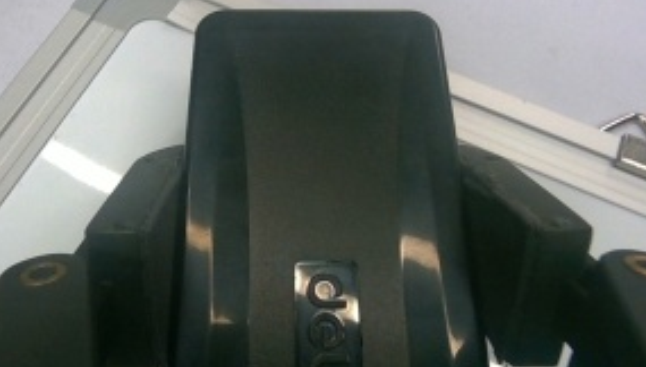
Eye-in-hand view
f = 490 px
How far is it from the black eraser located at column 316, row 223 over to point column 558, row 89? Answer in a sentence. -> I'd say 0.103m.
How distant is point column 520, row 293 from point column 221, row 293? Tell me briefly. -> Approximately 0.043m.
Compare point column 420, row 44 with point column 558, row 89: which one is closer to the camera? Tell me briefly. -> Going with point column 420, row 44.
